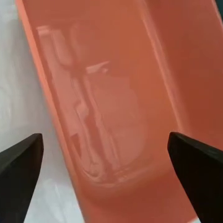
I need to move sideways to line up with the orange plastic bin seen at (x=140, y=80), and the move is 0.047 m right.
Counting only the direction the gripper points, the orange plastic bin seen at (x=140, y=80) is ahead of the jaw tips by 0.129 m.
Measured in the wrist cam image, the orange plastic bin seen at (x=140, y=80)'s vertical distance from the end effector's aim line is 0.009 m up.
